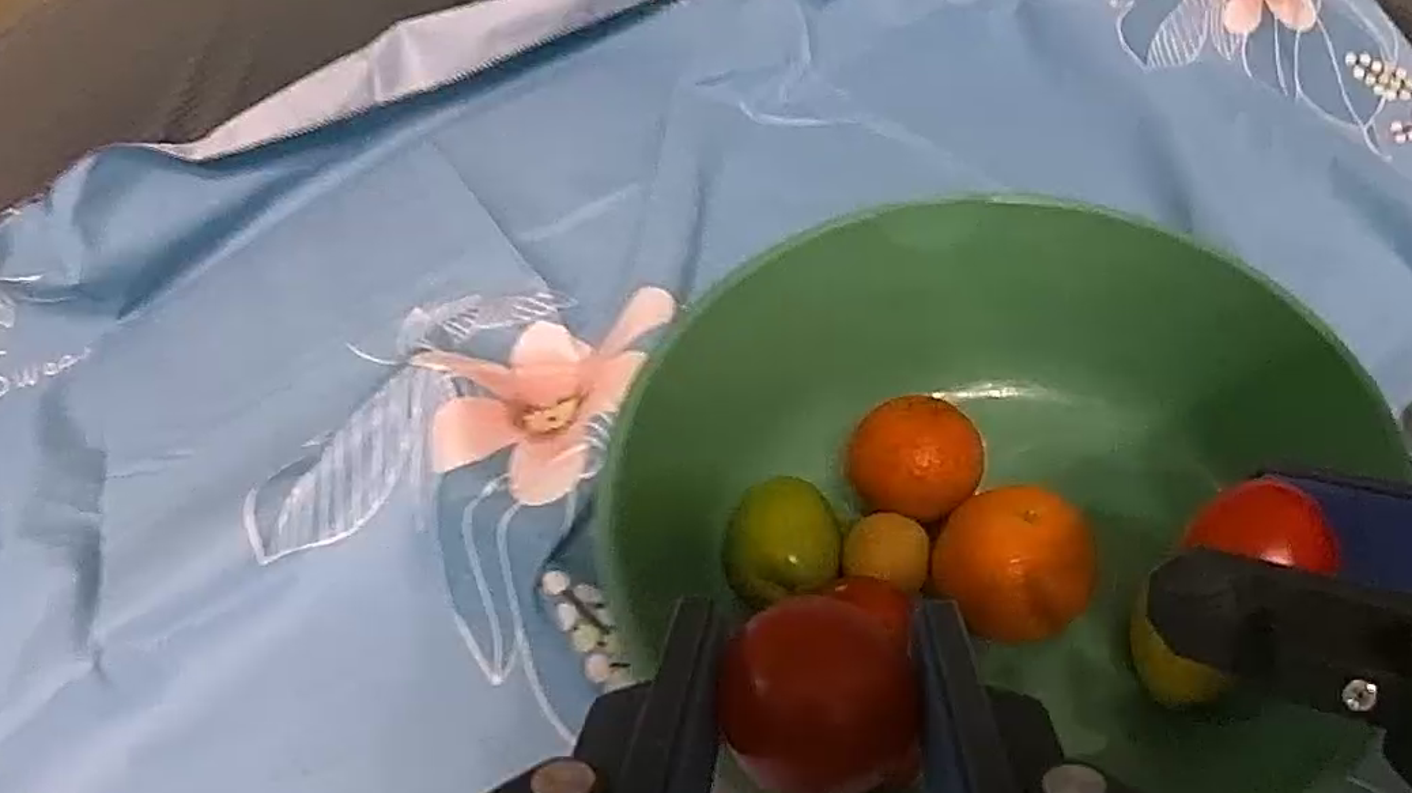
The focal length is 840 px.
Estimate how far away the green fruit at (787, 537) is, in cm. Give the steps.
Physical span ≈ 3.5 cm
Endpoints: (723, 553), (842, 525)
Apparent span = √((842 - 723)² + (553 - 525)²) = 122 px
Depth = focal length × physical span / apparent span = 840 × 3.5 / 122 = 24.1 cm
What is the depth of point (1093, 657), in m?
0.23
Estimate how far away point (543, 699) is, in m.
0.23
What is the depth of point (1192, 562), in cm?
11.5
